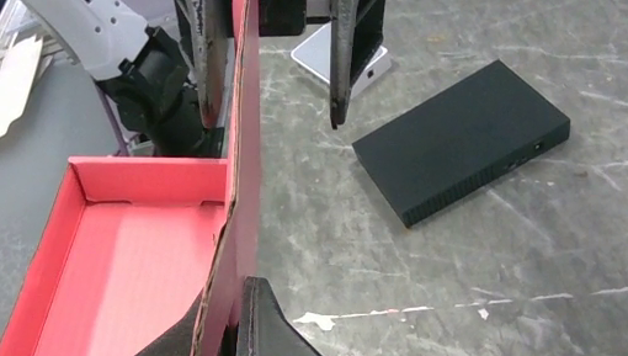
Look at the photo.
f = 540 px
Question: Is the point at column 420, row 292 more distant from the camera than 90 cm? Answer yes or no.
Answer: no

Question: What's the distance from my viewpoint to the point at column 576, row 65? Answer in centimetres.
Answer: 53.0 cm

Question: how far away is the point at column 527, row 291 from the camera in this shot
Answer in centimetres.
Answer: 41.6 cm

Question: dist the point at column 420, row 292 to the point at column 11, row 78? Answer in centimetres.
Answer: 77.1 cm

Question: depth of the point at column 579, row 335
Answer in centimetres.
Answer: 38.6 cm

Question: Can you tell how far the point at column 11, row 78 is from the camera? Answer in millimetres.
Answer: 861 mm

